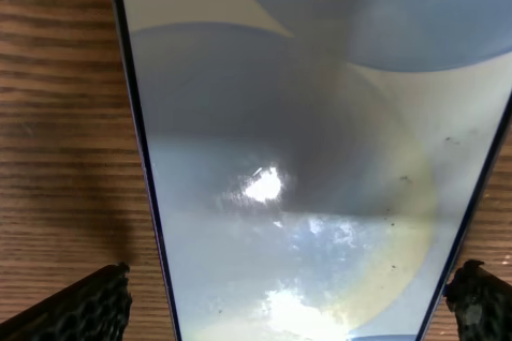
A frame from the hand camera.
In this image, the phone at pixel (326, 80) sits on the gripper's right.
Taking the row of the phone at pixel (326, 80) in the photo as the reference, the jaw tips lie below it.
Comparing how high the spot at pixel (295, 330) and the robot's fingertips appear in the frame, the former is lower.
